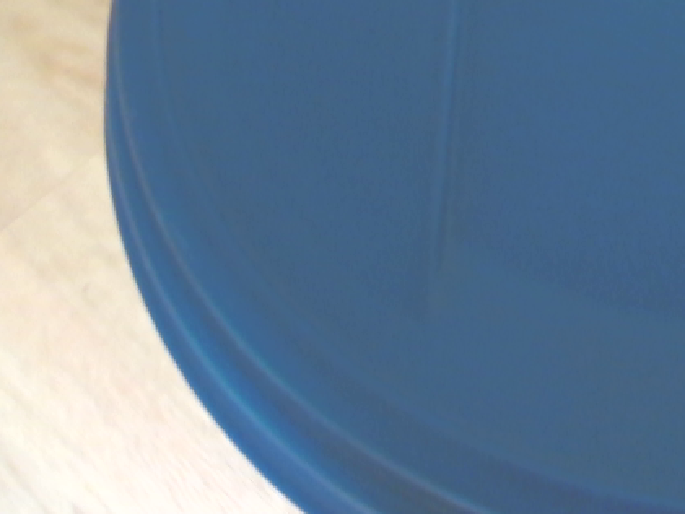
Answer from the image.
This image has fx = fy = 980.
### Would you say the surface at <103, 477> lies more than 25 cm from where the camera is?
yes

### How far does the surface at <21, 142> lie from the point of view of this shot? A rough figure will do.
It's roughly 40 cm from the lens.

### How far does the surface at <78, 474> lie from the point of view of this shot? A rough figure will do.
It's 43 cm away.

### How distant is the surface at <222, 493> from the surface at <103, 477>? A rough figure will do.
It's about 5 cm.

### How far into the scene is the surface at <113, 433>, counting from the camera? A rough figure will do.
Approximately 43 cm.

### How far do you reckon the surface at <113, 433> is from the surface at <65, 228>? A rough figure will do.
My estimate is 9 cm.

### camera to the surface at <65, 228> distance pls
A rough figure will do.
Approximately 41 cm.

